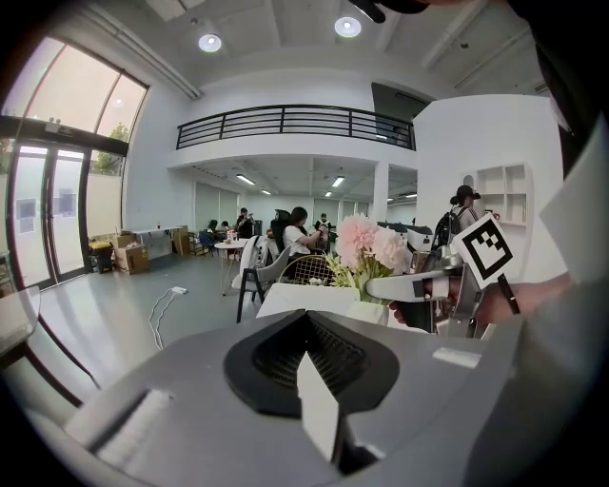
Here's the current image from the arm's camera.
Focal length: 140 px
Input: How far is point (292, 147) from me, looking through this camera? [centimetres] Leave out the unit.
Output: 265
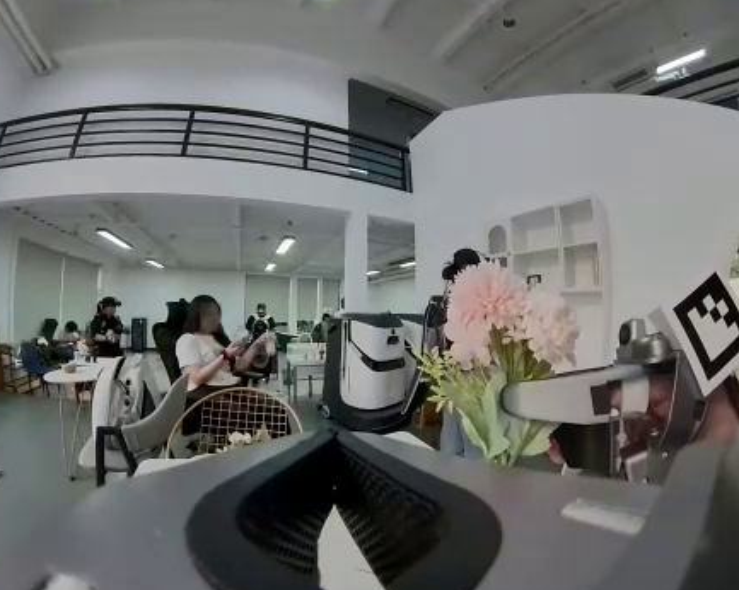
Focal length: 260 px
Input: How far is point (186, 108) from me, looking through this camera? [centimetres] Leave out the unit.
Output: 236
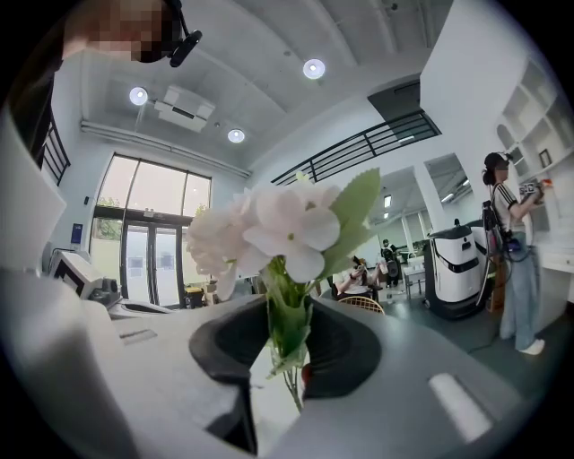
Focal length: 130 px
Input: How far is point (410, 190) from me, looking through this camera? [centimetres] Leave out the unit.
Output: 333
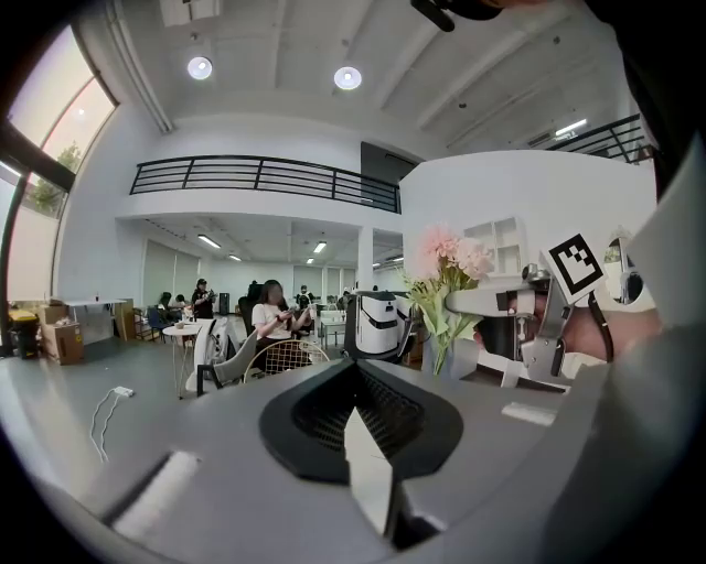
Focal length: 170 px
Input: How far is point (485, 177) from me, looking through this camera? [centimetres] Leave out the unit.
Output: 175
